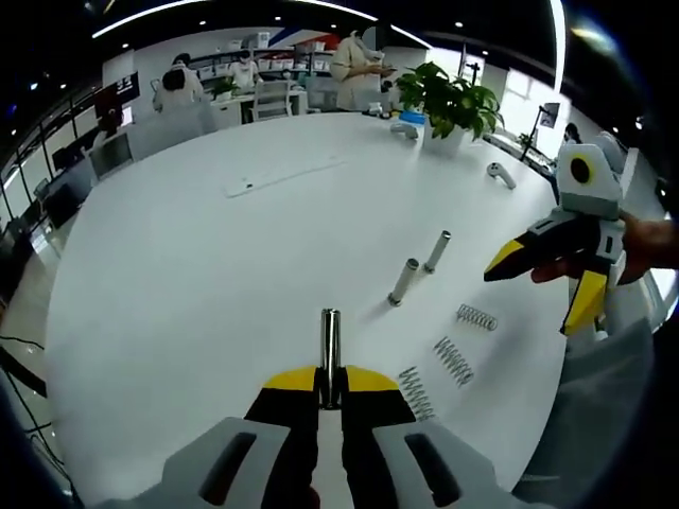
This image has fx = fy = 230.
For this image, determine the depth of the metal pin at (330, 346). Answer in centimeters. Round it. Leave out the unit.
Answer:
12
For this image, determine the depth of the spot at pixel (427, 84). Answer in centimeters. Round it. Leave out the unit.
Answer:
49
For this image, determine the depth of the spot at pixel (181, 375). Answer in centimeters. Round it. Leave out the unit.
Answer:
15
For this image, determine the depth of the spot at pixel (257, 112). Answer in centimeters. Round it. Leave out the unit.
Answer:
221
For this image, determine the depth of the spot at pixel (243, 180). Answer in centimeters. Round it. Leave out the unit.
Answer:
40
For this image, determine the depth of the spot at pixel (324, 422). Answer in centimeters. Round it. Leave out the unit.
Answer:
15
